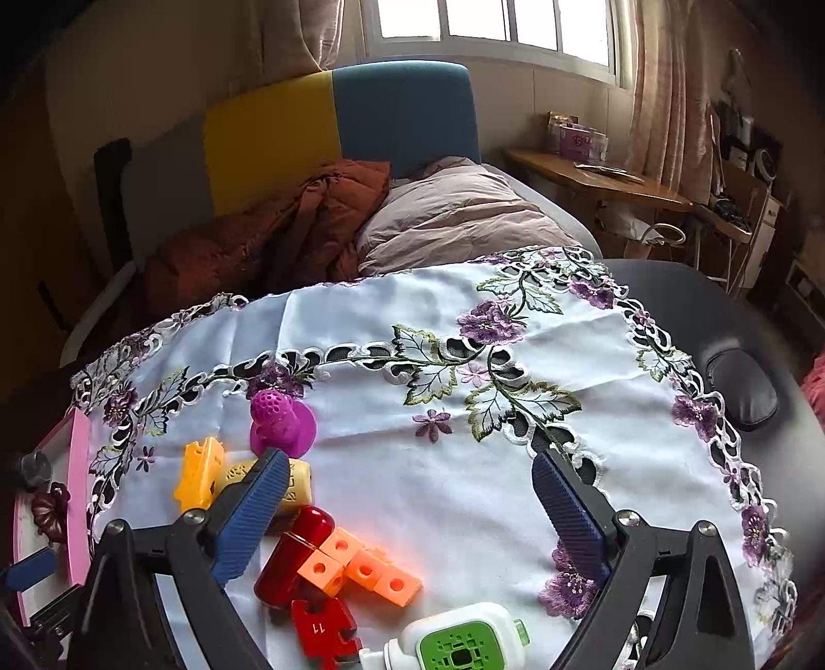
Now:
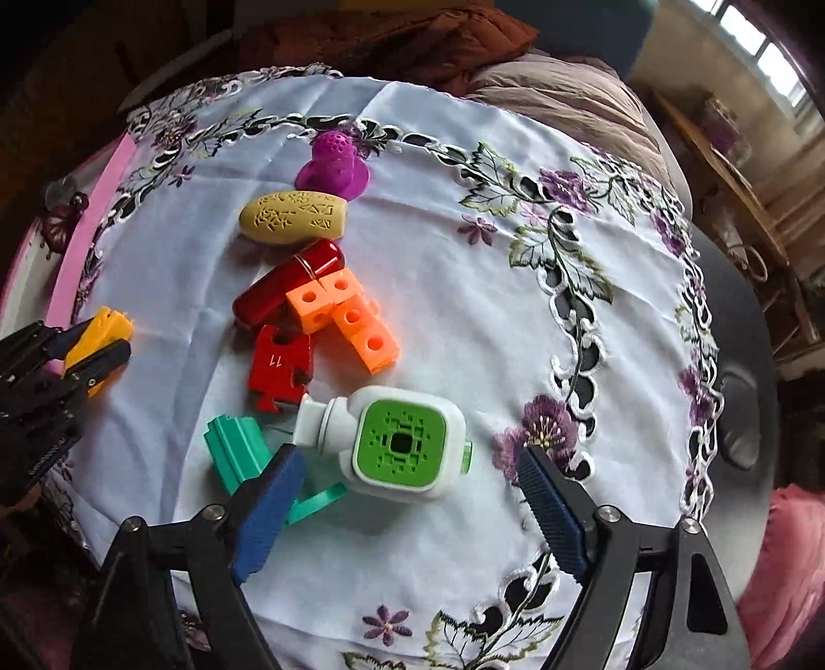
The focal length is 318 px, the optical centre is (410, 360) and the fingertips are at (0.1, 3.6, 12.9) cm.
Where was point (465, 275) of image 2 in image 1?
[444, 476]
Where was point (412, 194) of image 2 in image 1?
[359, 417]
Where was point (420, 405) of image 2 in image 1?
[461, 624]
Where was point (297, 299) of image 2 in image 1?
[309, 573]
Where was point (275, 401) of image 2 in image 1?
[335, 661]
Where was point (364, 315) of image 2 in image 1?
[375, 565]
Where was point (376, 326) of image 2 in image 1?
[391, 570]
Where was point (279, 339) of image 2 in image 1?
[312, 610]
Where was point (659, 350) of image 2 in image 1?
[642, 411]
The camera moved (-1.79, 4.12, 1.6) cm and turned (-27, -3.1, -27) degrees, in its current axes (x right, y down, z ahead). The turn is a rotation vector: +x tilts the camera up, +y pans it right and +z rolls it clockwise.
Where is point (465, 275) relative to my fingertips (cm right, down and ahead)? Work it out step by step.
Match in image 1: (444, 476)
Lens distortion: too large to triangulate
Depth ≈ 20.4 cm
Right of the camera ≈ 3.7 cm
Down from the camera ≈ -5.6 cm
From the fingertips = (right, down, depth) - fingertips = (3.7, -5.6, 20.4) - (0.1, 3.6, 12.9) = (3.6, -9.2, 7.5) cm
If I closed now, would that point be between the fingertips? no
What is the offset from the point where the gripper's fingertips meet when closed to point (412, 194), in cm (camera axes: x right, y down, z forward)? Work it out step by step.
Match in image 1: (359, 417)
Lens distortion: too large to triangulate
Depth ≈ 21.7 cm
Right of the camera ≈ 0.1 cm
Down from the camera ≈ -12.6 cm
From the fingertips = (right, down, depth) - fingertips = (0.1, -12.6, 21.7) - (0.1, 3.6, 12.9) = (0.0, -16.2, 8.8) cm
If I closed now, would that point be between the fingertips? no
